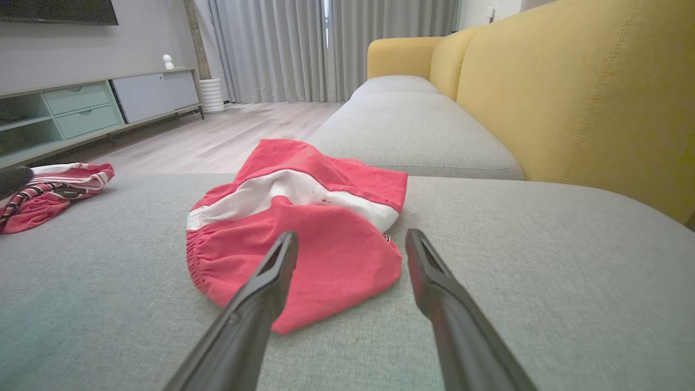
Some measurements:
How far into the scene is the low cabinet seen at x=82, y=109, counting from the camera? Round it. 1.68 metres
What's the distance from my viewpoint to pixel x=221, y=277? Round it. 0.20 metres
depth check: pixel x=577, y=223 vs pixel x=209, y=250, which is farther pixel x=577, y=223
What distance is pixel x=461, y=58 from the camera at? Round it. 1.41 metres
